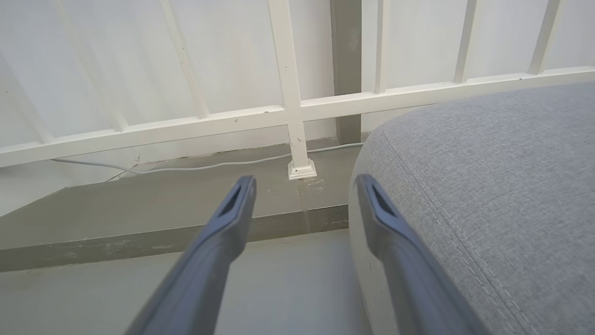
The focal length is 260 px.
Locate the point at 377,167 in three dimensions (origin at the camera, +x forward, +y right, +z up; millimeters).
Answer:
(273, 86, 0)

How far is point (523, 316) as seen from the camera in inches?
4.65

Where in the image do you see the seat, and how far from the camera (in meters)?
[510,183], 0.167 meters

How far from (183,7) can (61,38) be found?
359 millimetres

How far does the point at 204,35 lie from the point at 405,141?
2.190 feet

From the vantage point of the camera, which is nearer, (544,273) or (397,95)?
(544,273)

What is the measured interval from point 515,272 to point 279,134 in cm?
75.1

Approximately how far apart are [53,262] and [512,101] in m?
0.916

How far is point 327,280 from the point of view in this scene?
1.589 feet

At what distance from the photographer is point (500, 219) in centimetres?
15.3

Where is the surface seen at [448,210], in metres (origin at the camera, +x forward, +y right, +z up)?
(0.179, 0.107, -0.031)

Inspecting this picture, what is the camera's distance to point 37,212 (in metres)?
0.669

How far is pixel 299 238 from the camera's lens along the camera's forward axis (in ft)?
1.889

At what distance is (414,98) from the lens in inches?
22.38

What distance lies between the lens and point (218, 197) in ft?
2.052

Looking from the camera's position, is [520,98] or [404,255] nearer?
[404,255]

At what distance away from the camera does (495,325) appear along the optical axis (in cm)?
12.5

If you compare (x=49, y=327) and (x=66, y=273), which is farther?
(x=66, y=273)
